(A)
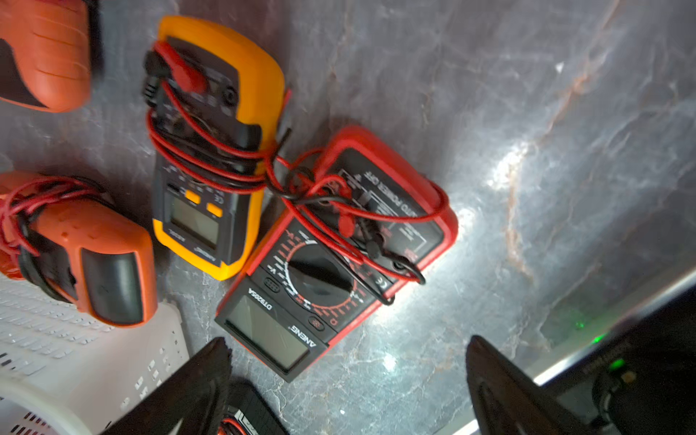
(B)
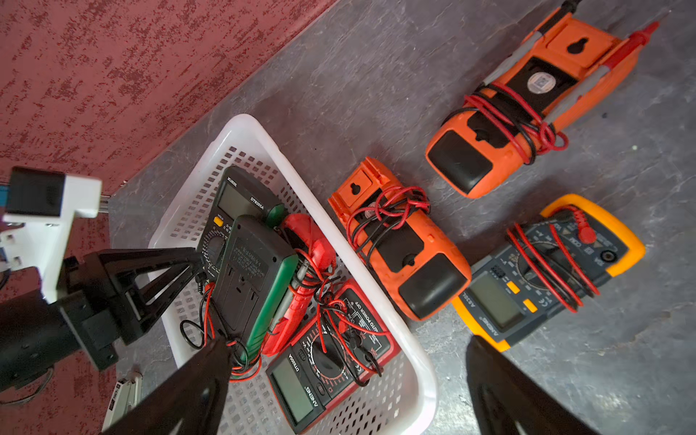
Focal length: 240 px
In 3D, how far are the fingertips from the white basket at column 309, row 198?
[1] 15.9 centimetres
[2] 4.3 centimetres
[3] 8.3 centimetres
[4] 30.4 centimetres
[1]
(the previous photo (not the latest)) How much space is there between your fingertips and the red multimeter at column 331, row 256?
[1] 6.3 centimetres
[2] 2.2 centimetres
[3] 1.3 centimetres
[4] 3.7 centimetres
[1]
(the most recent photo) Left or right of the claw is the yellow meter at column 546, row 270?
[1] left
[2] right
[2]
